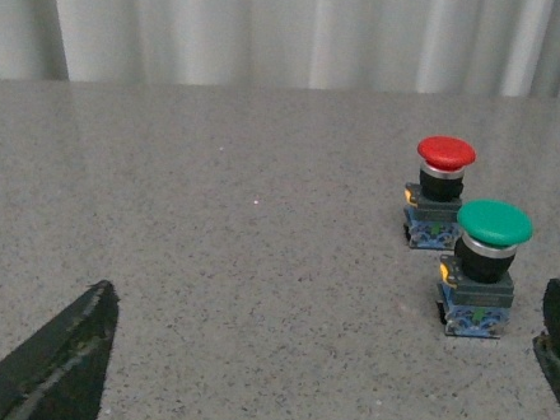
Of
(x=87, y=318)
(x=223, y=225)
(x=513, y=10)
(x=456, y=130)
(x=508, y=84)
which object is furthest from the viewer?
(x=508, y=84)

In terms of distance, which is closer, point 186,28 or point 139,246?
point 139,246

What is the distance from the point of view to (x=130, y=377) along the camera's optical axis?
0.271 meters

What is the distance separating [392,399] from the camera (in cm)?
26.3

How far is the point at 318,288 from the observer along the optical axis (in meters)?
0.333

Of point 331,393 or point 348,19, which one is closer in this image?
point 331,393

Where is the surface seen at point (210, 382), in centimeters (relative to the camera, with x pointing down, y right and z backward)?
(9.0, -3.6, -26.9)

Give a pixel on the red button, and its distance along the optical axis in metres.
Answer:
[439,195], 0.350 metres

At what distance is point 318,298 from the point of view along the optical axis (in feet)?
1.066

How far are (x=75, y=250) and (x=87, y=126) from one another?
0.750ft

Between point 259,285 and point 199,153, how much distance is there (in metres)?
0.204

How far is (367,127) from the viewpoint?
1.837 ft

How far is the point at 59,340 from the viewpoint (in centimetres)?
7.9

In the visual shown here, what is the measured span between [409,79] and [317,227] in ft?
1.187

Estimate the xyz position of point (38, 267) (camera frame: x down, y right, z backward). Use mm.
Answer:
(39, -164, -345)

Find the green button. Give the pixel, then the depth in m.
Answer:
[480,270], 0.276 m

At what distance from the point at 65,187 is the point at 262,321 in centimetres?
23.4

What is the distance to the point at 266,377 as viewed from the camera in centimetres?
27.3

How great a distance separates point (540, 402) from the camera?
26.4cm
